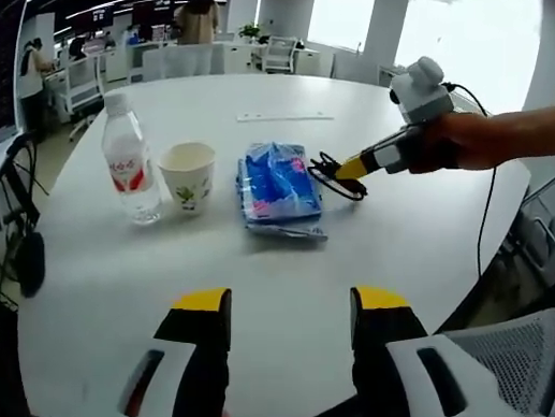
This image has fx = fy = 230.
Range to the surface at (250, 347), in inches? 7.3 inches
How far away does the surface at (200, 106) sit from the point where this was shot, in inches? 23.3 inches
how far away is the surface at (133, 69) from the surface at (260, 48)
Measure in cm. 190.5 centimeters
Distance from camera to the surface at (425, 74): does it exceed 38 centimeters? no
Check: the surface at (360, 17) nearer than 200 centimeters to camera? no
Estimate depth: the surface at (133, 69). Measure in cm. 176.0 centimeters
